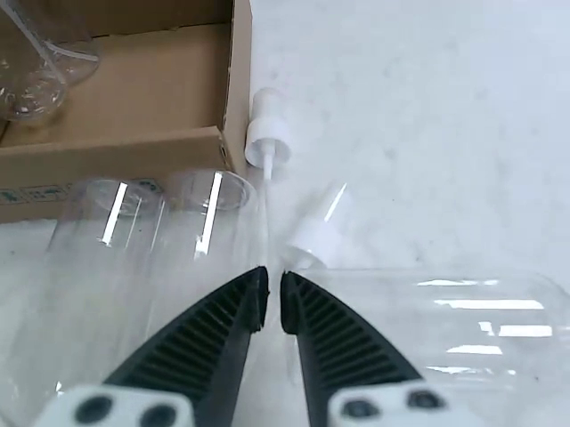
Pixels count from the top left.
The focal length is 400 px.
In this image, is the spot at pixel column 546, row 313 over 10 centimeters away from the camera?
yes
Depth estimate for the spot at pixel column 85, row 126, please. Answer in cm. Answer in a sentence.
The spot at pixel column 85, row 126 lies at roughly 26.7 centimeters from the camera.
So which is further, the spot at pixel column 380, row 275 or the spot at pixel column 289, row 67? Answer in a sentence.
Of the spot at pixel column 380, row 275 and the spot at pixel column 289, row 67, the one with the larger depth is the spot at pixel column 289, row 67.
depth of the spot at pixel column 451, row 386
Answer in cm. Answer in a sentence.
The spot at pixel column 451, row 386 lies at roughly 15.3 centimeters from the camera.
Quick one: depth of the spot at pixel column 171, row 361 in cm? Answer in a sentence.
Seen from the camera, the spot at pixel column 171, row 361 lies at a depth of 8.9 centimeters.
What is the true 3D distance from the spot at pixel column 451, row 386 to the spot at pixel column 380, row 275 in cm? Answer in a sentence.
The distance separating the spot at pixel column 451, row 386 and the spot at pixel column 380, row 275 is roughly 5.5 centimeters.
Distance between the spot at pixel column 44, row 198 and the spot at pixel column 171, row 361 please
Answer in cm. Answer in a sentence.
The distance separating the spot at pixel column 44, row 198 and the spot at pixel column 171, row 361 is roughly 16.2 centimeters.
